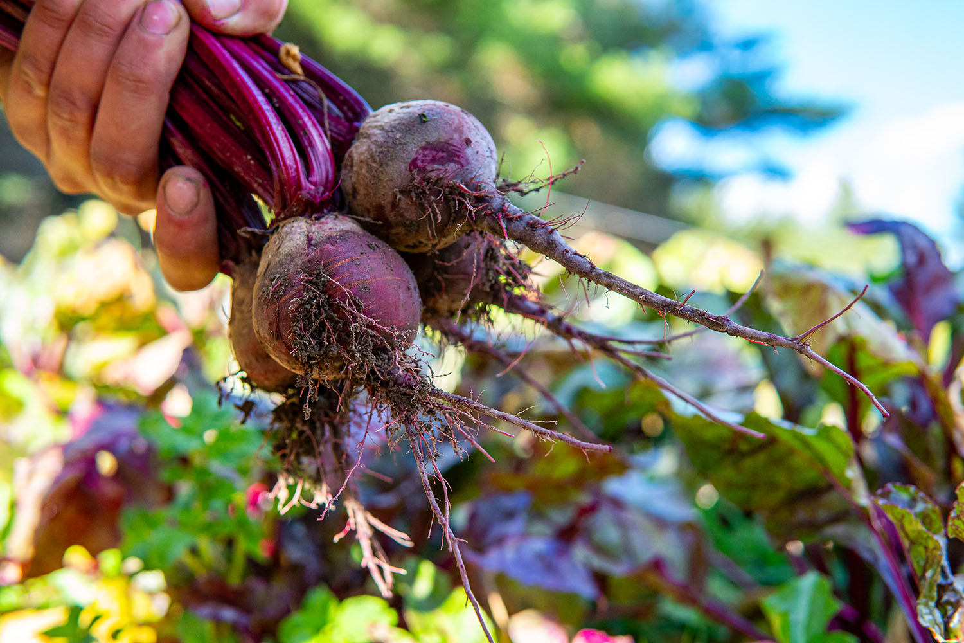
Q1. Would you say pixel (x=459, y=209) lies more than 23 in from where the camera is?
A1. no

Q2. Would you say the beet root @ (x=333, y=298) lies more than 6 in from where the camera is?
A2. yes

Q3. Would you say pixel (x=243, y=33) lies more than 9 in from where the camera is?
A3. yes

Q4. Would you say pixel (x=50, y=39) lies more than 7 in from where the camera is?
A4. yes

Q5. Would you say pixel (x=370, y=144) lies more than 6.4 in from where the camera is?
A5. yes

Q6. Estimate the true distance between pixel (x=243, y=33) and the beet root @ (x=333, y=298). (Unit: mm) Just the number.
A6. 129

